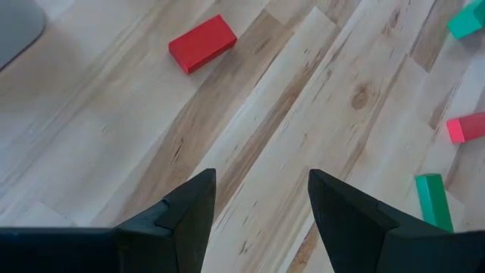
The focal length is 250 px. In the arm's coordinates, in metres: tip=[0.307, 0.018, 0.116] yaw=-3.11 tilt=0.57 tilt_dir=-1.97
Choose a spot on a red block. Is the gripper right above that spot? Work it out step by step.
Red block: pixel (204, 42)
Where the gripper would land: (219, 180)
Gap right in the picture ≈ -0.020 m
Gap up in the picture ≈ 0.131 m
Picture right, in the arm's axes = (cos(yaw), sin(yaw)) = (cos(-3.11), sin(-3.11)) = (-1.000, -0.032)
Picture up, in the arm's axes = (-sin(yaw), cos(yaw)) = (0.032, -1.000)
Move = gap right · picture right + gap up · picture up = -0.020 · (-1.000, -0.032) + 0.131 · (0.032, -1.000) = (0.024, -0.130) m
Target = tip + move = (0.307, 0.018) + (0.024, -0.130) = (0.331, -0.112) m
Length of the move = √(0.024² + (-0.130)²) = 0.132 m
Lined up (within 0.02 m)? 0.132 ≥ 0.02, so no
